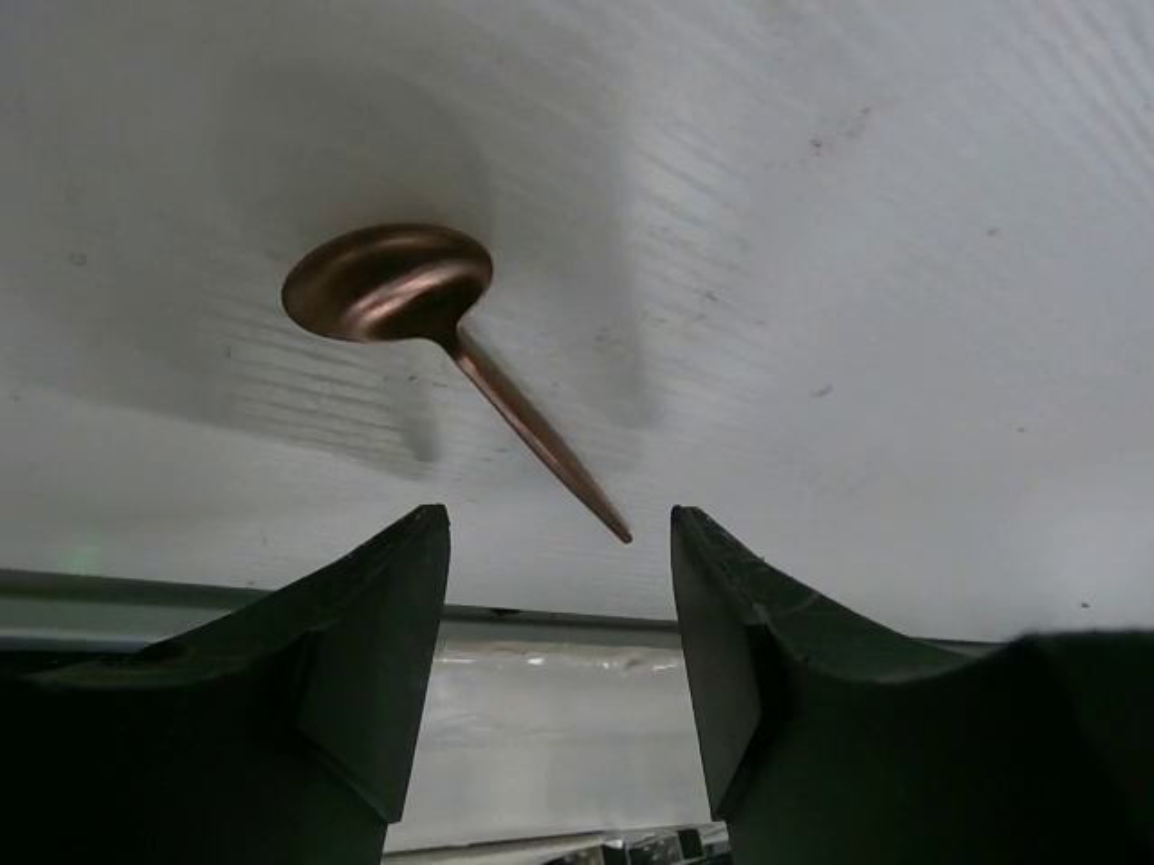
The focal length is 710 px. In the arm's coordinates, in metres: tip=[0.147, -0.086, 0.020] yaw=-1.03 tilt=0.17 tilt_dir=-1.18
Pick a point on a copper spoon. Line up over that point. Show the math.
Copper spoon: pixel (383, 283)
Where the gripper would land: (546, 476)
Offset right in the picture ≈ -0.021 m
Offset up in the picture ≈ 0.066 m
Picture right, in the arm's axes = (cos(yaw), sin(yaw)) = (cos(-1.03), sin(-1.03)) = (0.515, -0.857)
Picture up, in the arm's axes = (-sin(yaw), cos(yaw)) = (0.857, 0.515)
Move = offset right * picture right + offset up * picture up = -0.021 * (0.515, -0.857) + 0.066 * (0.857, 0.515) = (0.046, 0.052) m
New position = tip + move = (0.147, -0.086) + (0.046, 0.052) = (0.193, -0.034) m
Distance to move = sqrt(0.046^2 + 0.052^2) = 0.069 m
Lined up already (within 0.02 m)? 0.069 >= 0.02, so no
